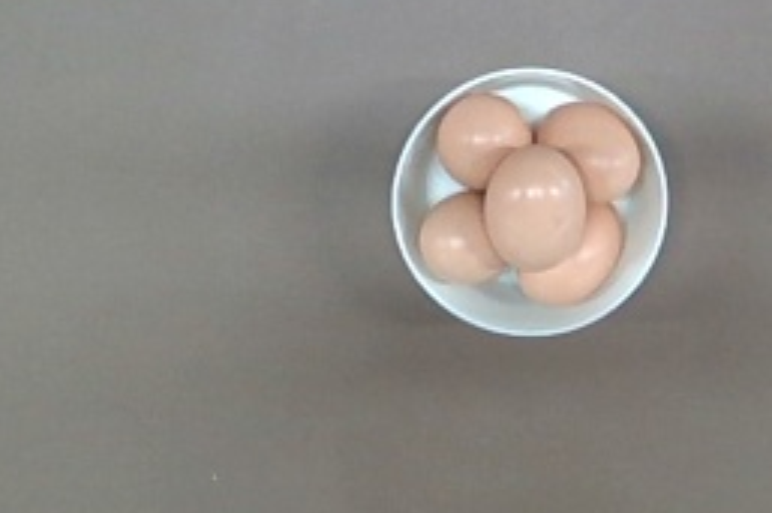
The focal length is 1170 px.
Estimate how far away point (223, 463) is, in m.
0.577
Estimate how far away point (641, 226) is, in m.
0.516
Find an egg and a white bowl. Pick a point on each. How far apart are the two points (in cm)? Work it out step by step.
Egg: at (536, 196), depth ≈ 47.7 cm
White bowl: at (494, 304), depth ≈ 51.9 cm
Difference across the image ≈ 5.3 cm
Depth difference = 51.9 - 47.7 = 4.2 cm
Distance = √(difference across the image² + depth difference²) = √(5.3² + 4.2²) = 6.8 cm
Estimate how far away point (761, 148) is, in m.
0.549
